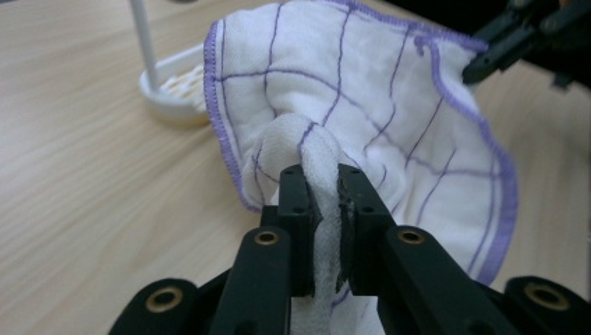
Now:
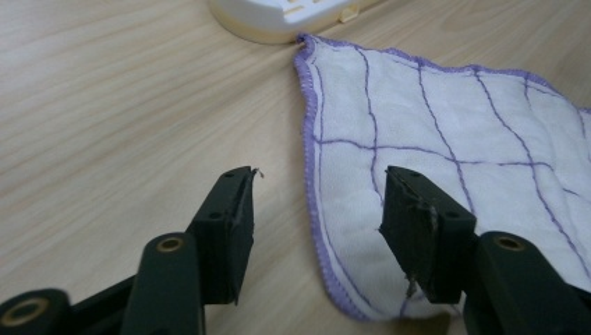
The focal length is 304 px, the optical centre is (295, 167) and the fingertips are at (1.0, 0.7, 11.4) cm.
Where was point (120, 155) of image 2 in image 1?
[80, 224]
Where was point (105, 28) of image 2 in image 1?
[72, 137]
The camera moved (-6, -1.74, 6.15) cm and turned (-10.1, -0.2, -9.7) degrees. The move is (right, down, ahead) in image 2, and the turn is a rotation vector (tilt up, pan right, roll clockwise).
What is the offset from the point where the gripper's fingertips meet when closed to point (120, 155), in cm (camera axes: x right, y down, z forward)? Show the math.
In image 1: (80, 224)
Lens distortion: small
With the camera's turn undone = (80, 224) rotated by (10.1, 0.2, 9.7) degrees = (81, 134)
Disparity in x = 81 - 120 = -39 px
Pixels from centre = 81 - 295 = -214 px
Depth = (focal length × move right - pixels from centre × move ahead) / disparity = (304 × (-6) - (-214) × 6.15) / (-39) = (-1824 - (-1316.1)) / (-39) = -507.9 / (-39) = 13.0 cm
Right of the camera = (x - centre x) × depth / focal length = (120 - 295) × 13.0 / 304 = -7.5 cm
Down from the camera = (y - centre y) × depth / focal length = (155 - 167) × 13.0 / 304 = -0.5 cm
Offset = (right, down, depth) - fingertips = (-7.5, -0.5, 13.0) - (1.0, 0.7, 11.4) = (-8.5, -1.2, 1.6) cm
Between the fingers? no
